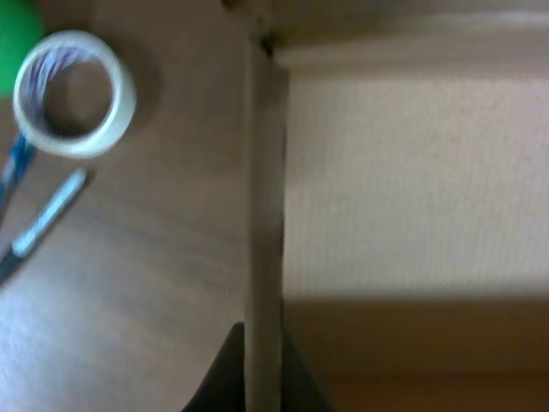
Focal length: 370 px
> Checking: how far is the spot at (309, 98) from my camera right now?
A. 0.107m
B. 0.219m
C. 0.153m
C
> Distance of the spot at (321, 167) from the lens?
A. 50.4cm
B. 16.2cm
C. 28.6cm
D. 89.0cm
B
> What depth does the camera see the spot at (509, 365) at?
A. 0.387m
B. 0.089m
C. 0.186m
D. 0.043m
C
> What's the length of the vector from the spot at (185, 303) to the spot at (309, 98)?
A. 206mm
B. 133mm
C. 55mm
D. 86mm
A
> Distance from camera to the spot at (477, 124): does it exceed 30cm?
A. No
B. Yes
A
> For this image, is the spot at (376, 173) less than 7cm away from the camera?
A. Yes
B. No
B
